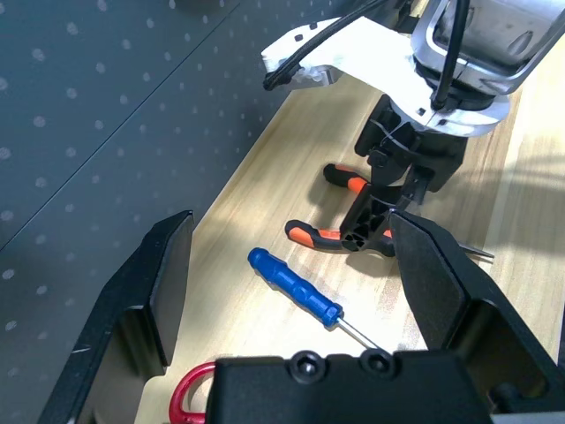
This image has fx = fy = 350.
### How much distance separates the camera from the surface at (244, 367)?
2.4 inches

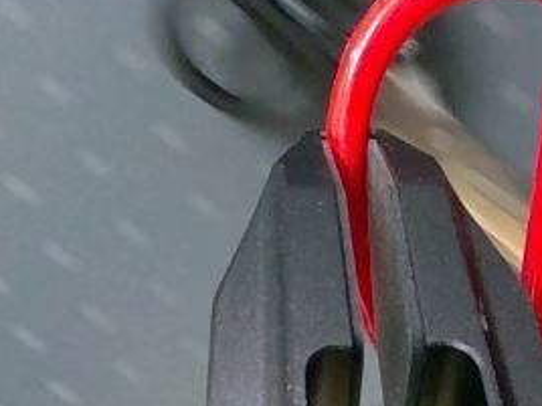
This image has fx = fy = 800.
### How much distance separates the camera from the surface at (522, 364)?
3.2 inches

